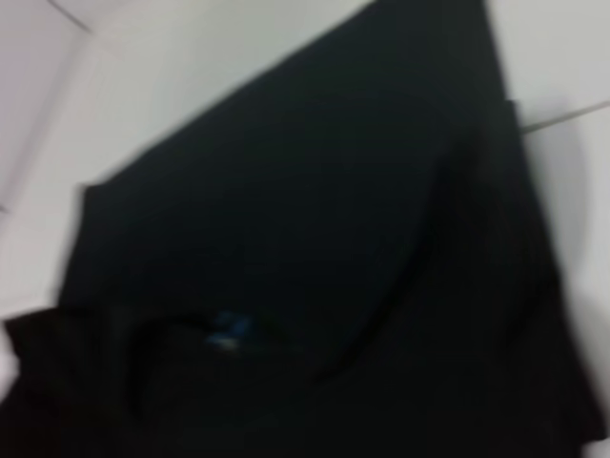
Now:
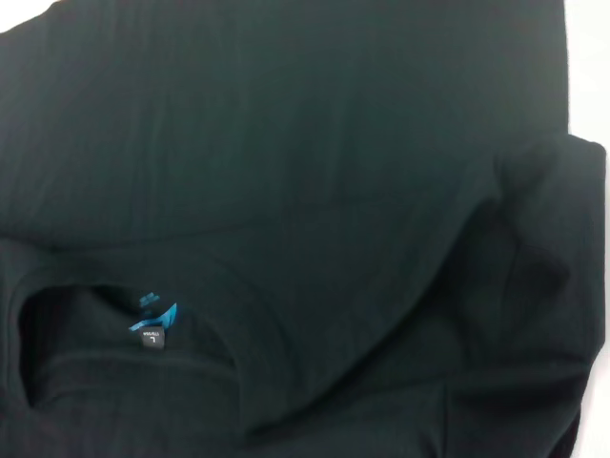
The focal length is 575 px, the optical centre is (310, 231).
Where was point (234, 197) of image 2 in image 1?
[330, 330]
